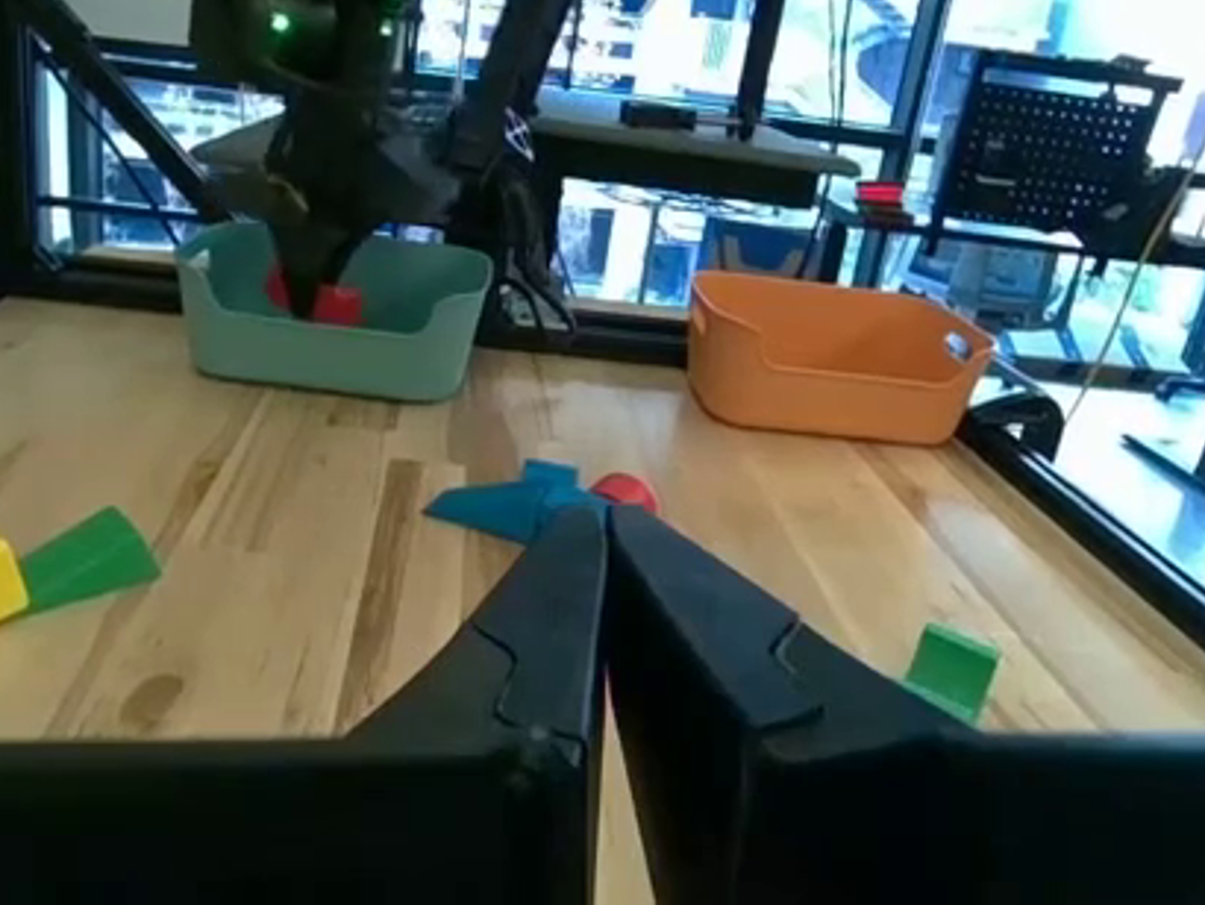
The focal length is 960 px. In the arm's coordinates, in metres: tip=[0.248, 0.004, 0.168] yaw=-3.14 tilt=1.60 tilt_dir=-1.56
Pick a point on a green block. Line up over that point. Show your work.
Green block: at (95, 562)
Spot straight below the gripper: below the image
Error right in the image ≈ -0.165 m
Error up in the image ≈ 0.247 m
Image right, in the arm's axes = (cos(yaw), sin(yaw)) = (cos(-3.14), sin(-3.14)) = (-1.000, -0.002)
Image up, in the arm's axes = (-sin(yaw), cos(yaw)) = (0.002, -1.000)
Move = error right · image right + error up · image up = -0.165 · (-1.000, -0.002) + 0.247 · (0.002, -1.000) = (0.165, -0.247) m
Target = tip + move = (0.248, 0.004) + (0.165, -0.247) = (0.413, -0.243) m
Distance to move = √(0.165² + (-0.247)²) = 0.297 m
Lined up before the move (within 0.02 m)? 0.297 ≥ 0.02, so no
